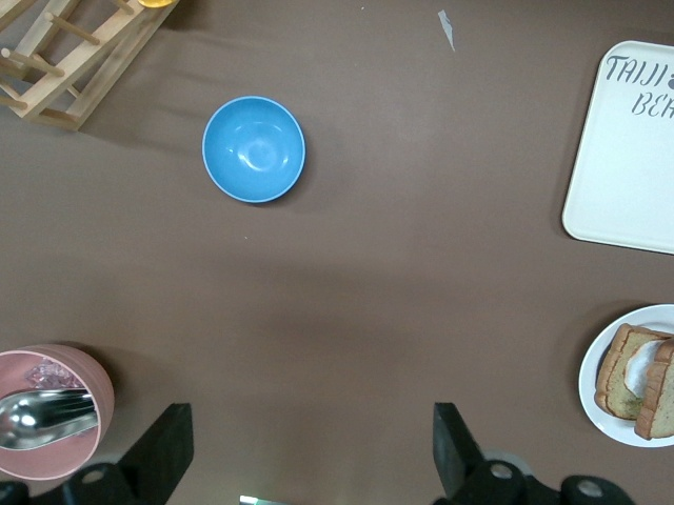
Is the egg slice sitting left or right of the blue bowl located at (254, 149) in the photo?
1. right
2. left
1
To get to the egg slice, does the blue bowl located at (254, 149) need to travel up or down in the frame?
1. down
2. up
1
Locate the plate located at (656, 318) first; is the blue bowl located at (254, 149) on its left or right side in the image?
1. right
2. left
2
In the picture, does the path from the plate located at (656, 318) to the blue bowl located at (254, 149) go down or up?
1. down
2. up
2
